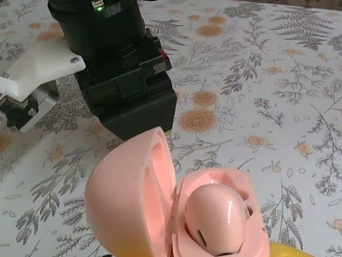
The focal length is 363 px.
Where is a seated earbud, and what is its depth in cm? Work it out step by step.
Location: (217, 219)
Opposite edges: (209, 252), (221, 184)
Size in pixels = sqrt((221 - 209)**2 + (252 - 184)**2) = 69 px
Physical size ~ 1.4 cm
Distance = focal length * physical size / size in pixels = 363 * 1.4 / 69 = 7.4 cm
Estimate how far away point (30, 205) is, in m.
0.299
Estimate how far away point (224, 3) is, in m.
0.635
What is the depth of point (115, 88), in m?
0.246
